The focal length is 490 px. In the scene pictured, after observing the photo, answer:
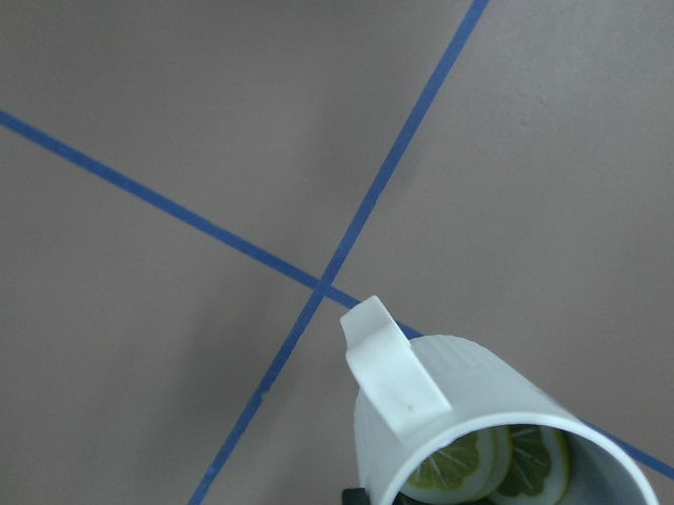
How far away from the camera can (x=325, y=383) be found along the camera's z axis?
0.404 meters

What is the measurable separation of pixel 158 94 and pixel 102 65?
4.2 centimetres

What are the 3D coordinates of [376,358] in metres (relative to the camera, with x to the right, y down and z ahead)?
(0.013, 0.033, 0.158)

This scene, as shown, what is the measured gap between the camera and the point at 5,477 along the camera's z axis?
1.318 feet

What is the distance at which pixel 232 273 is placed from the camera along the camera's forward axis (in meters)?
0.381

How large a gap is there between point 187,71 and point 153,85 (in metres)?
0.027

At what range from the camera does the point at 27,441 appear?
1.302ft

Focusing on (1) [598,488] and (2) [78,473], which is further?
(2) [78,473]

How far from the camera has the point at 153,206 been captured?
0.368 m

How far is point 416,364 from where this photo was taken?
0.505 feet

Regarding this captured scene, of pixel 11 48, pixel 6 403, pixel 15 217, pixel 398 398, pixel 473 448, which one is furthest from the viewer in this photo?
pixel 6 403

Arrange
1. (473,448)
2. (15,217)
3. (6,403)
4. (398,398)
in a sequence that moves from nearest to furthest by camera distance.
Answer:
(398,398)
(473,448)
(15,217)
(6,403)

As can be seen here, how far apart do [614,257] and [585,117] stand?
0.380ft

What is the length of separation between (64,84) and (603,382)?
1.599ft

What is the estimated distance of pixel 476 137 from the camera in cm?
37.4

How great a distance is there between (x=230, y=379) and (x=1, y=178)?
0.227 m

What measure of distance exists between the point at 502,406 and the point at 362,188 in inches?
9.67

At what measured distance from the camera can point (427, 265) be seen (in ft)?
1.281

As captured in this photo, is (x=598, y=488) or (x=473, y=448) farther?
(x=473, y=448)

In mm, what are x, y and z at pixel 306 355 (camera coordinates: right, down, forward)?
(-25, 81, 398)

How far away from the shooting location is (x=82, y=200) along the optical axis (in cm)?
36.4

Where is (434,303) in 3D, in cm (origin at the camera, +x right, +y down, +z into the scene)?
(7.8, 3.9, 39.7)

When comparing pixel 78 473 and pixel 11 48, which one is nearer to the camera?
pixel 11 48
